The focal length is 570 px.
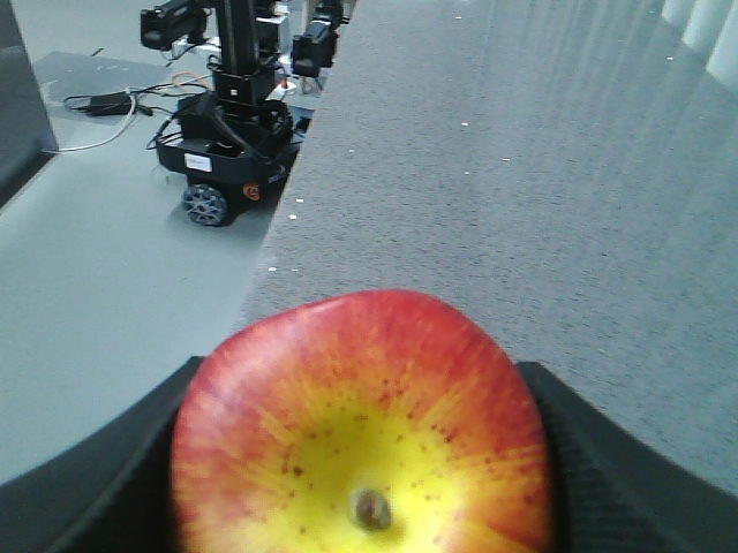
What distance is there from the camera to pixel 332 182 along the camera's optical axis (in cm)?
69.0

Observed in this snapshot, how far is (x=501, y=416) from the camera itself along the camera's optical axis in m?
0.089

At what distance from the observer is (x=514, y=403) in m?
0.092

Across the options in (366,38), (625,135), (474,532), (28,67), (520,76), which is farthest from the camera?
(28,67)

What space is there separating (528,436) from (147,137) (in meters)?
2.499

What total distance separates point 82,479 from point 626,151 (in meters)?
0.836

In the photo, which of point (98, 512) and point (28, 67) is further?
point (28, 67)

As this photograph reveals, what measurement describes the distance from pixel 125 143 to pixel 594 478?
2.498 meters

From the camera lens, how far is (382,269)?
0.576 metres

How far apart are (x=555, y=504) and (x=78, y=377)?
1598mm

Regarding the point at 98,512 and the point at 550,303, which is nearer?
the point at 98,512

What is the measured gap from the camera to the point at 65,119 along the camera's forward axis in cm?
242.6

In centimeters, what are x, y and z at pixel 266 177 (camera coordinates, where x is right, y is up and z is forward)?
(-34.7, 27.9, 195.6)

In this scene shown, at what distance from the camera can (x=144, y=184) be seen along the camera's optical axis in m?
2.102

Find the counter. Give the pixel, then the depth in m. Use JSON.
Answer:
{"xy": [519, 173], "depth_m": 0.731}

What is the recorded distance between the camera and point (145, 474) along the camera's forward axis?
83mm

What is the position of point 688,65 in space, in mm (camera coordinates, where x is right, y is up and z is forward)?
(591, 358, 1054)

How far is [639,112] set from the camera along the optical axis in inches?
35.07
